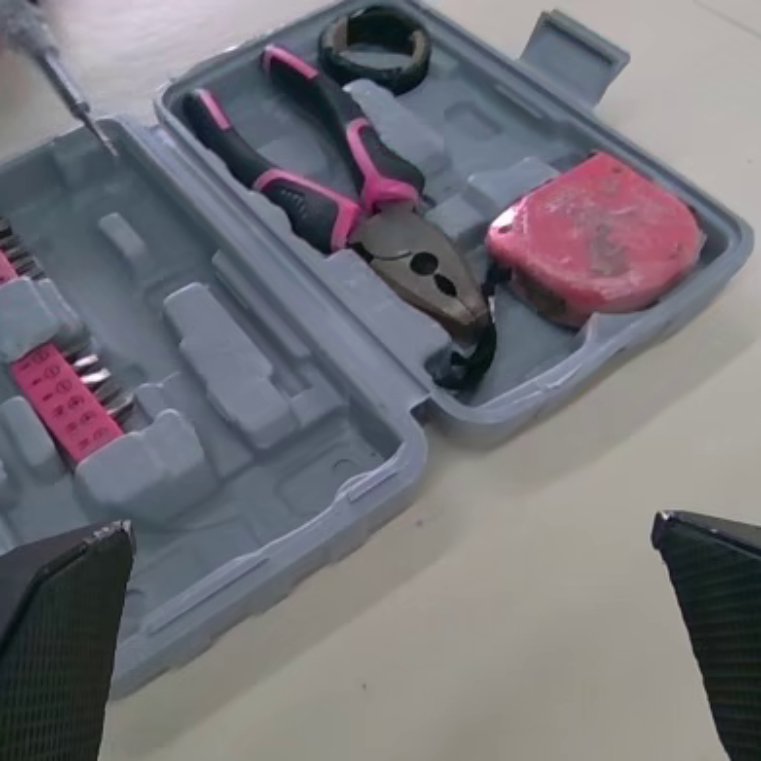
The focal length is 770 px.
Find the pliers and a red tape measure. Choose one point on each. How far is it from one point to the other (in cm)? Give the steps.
Pliers: at (421, 263), depth ≈ 25.0 cm
Red tape measure: at (592, 232), depth ≈ 24.0 cm
Offset in the image plane ≈ 5.3 cm
Depth offset = 25.0 − 24.0 = 1.0 cm
Total distance = √(offset in the image plane² + depth offset²) = √(5.3² + 1.0²) = 5.4 cm
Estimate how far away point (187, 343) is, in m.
0.238
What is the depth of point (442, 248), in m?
0.248
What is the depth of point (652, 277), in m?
0.226
